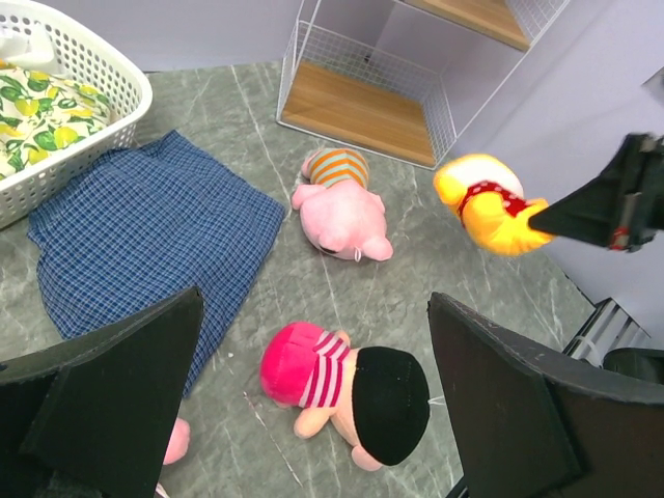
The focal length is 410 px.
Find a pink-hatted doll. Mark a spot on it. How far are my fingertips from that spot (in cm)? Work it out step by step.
Where the fingertips would meet: at (314, 299), depth ≈ 14.9 cm
Pink-hatted doll: at (369, 389), depth ≈ 38.4 cm
Forward = object depth − fingertip depth = 38.4 − 14.9 = 23.5 cm
Right of the fingertips ≈ 4.3 cm
Down from the fingertips ≈ 11.3 cm
Total distance = √(forward² + right² + down²) = √(23.5² + 4.3² + 11.3²) = 26.4 cm
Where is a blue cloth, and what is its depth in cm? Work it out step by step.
Position in the image: (158, 222)
Edge pixels: (53, 197), (241, 303)
Span in the image = √((241 − 53)² + (303 − 197)²) = 216 px
Physical span ≈ 22.6 cm
Distance from the camera = focal length × physical span / span in the image = 410 × 22.6 / 216 = 42.9 cm
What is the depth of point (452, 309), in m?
0.121
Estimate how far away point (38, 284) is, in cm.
40.1
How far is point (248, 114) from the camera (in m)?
0.652
